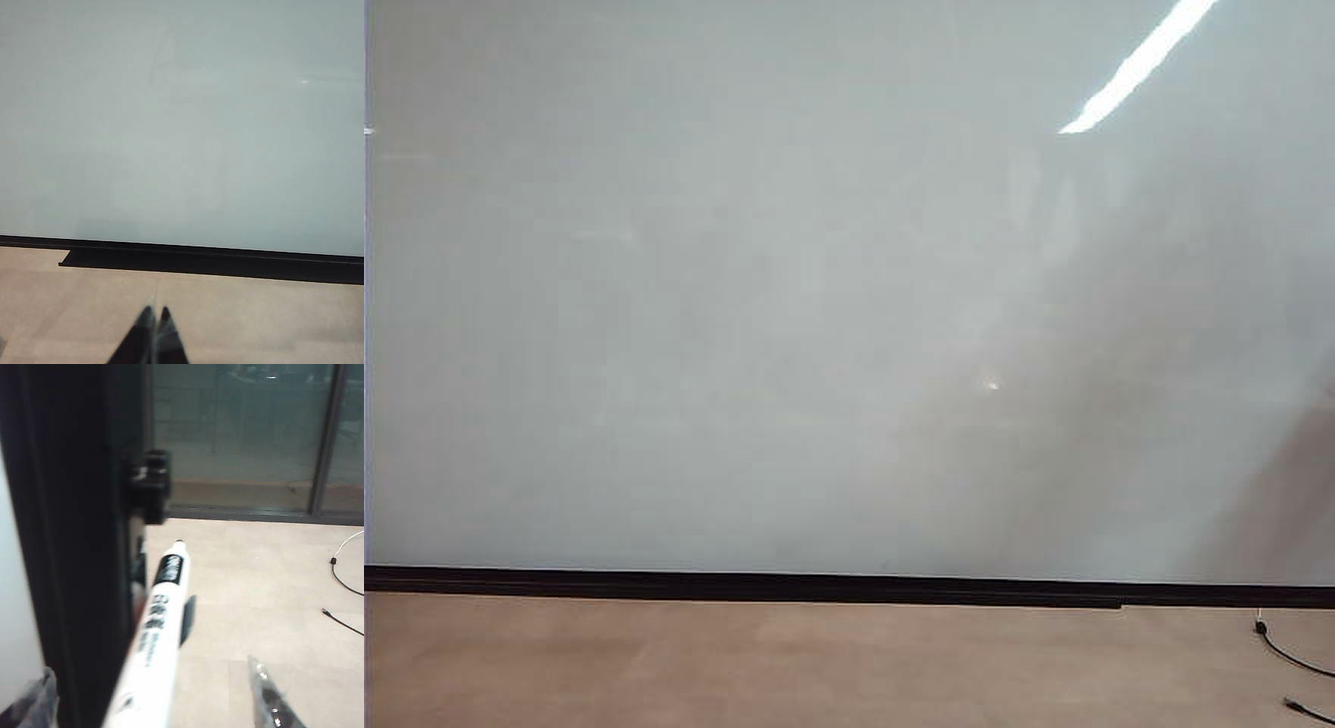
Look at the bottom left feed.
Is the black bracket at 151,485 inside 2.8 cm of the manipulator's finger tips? No
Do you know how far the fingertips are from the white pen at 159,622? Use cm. 2.6
